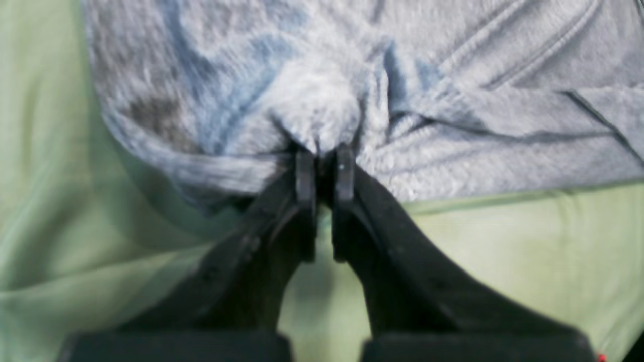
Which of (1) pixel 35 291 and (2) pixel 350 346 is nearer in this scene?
(1) pixel 35 291

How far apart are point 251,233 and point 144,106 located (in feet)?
0.241

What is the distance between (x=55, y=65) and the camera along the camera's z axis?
102 mm

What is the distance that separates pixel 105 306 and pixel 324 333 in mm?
96

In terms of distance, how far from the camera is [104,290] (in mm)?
108

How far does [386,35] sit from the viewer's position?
0.145m

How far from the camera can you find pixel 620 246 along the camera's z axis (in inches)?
9.41

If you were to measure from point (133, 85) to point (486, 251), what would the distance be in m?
0.213

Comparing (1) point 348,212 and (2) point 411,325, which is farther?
(1) point 348,212

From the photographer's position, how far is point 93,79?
103 mm

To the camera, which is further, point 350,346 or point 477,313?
point 350,346

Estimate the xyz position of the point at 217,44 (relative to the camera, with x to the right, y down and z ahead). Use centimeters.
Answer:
(-4.4, -5.6, 10.9)

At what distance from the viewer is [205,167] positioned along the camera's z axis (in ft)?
0.332

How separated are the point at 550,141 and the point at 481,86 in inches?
2.81

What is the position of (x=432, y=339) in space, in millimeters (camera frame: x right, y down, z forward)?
(16, 23, 40)

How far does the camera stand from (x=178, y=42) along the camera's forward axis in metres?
0.108

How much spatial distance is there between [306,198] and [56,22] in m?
0.119

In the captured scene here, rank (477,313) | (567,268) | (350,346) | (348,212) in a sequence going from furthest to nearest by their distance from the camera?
(567,268)
(350,346)
(348,212)
(477,313)

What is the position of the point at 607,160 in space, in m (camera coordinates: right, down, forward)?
(0.222, -0.019, 0.212)

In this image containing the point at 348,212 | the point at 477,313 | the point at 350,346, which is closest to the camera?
the point at 477,313

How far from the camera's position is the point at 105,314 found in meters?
0.108

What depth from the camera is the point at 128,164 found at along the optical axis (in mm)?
112
